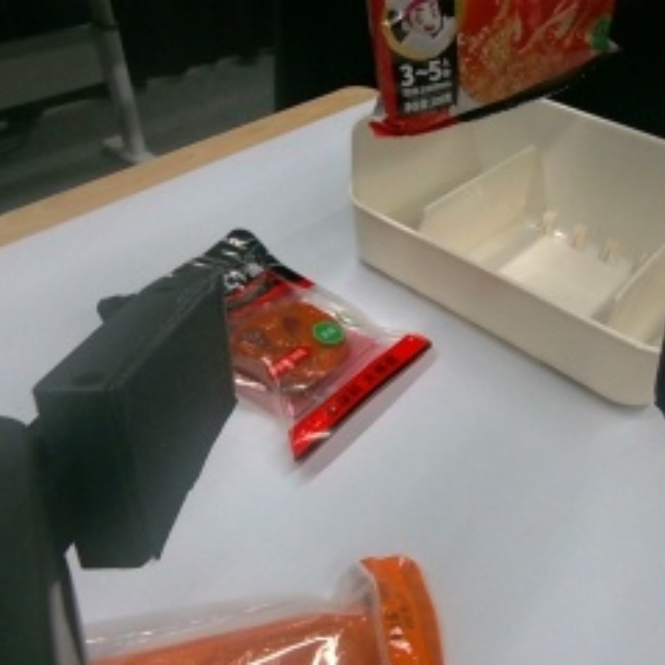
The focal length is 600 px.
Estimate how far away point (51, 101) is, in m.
2.006
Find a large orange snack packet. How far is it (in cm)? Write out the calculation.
Position in the image: (475, 56)
Endpoints: (378, 67), (583, 67)
Span in the image = 583 - 378 = 205 px
Real span ≈ 10.4 cm
Distance from the camera = focal length · real span / span in the image = 600 · 10.4 / 205 = 30.4 cm
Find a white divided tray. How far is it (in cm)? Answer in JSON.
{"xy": [536, 214], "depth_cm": 44.6}
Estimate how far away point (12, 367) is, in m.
0.318
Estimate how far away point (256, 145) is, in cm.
56.8
